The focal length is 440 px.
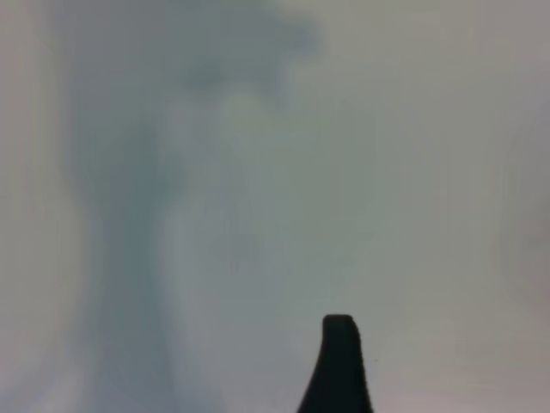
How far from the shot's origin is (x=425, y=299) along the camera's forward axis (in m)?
0.369

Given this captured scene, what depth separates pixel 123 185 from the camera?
1.225 feet

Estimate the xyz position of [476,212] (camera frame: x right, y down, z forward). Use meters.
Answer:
(0.161, 0.015, 0.367)

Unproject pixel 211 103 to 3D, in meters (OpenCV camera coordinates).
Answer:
(-0.057, -0.076, 0.371)

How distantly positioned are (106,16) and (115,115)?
8.3cm

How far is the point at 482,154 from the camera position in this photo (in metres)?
0.366

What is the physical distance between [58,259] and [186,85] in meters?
0.181

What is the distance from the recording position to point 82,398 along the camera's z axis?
0.376 m

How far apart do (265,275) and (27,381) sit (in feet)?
0.720

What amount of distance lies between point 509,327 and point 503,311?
1.4cm

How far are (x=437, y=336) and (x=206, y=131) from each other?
0.841 feet

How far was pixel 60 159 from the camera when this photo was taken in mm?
374

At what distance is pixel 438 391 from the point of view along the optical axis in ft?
1.211

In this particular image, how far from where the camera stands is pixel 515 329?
1.205 feet

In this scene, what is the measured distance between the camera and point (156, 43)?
1.221 feet

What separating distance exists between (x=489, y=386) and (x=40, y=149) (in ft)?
1.381

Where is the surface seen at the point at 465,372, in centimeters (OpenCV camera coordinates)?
(15.2, 14.6, 36.9)

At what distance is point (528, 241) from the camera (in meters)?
0.366
